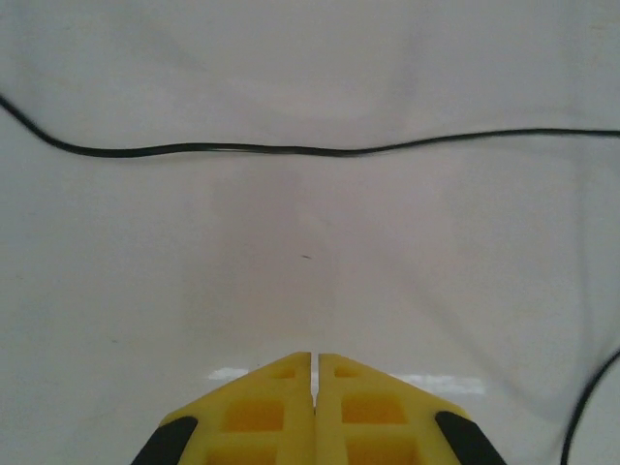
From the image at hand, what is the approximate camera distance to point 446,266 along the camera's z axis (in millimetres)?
142

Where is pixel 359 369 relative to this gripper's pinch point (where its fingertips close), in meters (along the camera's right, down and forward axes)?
(0.009, -0.006, -0.013)

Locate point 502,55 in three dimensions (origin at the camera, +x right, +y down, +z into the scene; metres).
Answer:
(0.070, -0.065, 0.138)

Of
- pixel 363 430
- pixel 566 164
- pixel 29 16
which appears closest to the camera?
pixel 363 430

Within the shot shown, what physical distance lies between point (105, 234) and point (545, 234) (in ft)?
0.527

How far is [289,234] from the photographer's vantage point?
13.3cm

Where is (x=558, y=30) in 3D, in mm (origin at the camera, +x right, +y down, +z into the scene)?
(93, -75, 141)

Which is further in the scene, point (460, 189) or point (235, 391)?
point (460, 189)

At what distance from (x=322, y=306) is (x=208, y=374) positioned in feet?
0.152

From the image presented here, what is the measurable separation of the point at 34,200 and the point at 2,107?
30 mm

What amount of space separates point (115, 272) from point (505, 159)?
14.5 centimetres

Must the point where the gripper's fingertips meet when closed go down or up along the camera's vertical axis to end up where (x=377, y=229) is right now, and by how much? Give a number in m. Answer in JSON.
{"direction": "up", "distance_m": 0.036}

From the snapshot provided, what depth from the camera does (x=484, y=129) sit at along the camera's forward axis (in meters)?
0.140

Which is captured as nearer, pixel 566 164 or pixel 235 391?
pixel 235 391

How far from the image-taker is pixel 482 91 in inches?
5.45

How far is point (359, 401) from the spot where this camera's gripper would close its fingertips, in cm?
2.3

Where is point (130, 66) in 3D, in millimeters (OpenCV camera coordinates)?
(-58, -53, 121)

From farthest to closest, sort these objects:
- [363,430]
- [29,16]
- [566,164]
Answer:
[566,164], [29,16], [363,430]

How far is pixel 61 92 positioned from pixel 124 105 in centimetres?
1.9

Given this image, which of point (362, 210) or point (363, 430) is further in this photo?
point (362, 210)

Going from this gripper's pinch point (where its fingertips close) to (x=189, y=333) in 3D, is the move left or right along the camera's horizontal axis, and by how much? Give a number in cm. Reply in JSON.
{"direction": "left", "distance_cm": 4.3}

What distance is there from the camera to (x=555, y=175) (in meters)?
0.145

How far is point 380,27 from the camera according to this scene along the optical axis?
131 millimetres

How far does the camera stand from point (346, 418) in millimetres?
71

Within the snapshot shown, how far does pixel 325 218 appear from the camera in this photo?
0.134 m

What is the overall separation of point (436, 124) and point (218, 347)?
0.111 m

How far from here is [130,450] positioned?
131 mm
